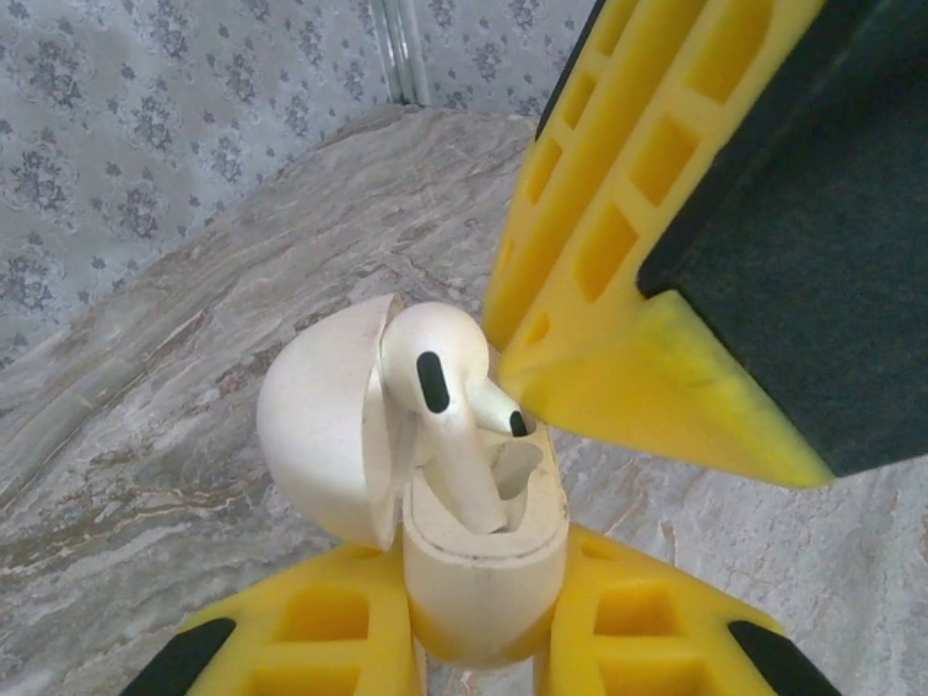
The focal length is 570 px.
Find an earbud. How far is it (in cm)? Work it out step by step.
Location: (437, 370)
Edges: (408, 308), (494, 481)
Span in the image = √((494 - 408)² + (481 - 308)²) = 193 px
True span ≈ 2.5 cm
Depth = focal length · true span / span in the image = 570 · 2.5 / 193 = 7.4 cm
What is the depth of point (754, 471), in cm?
6.6
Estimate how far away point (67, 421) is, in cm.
40.0
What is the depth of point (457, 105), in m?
0.82
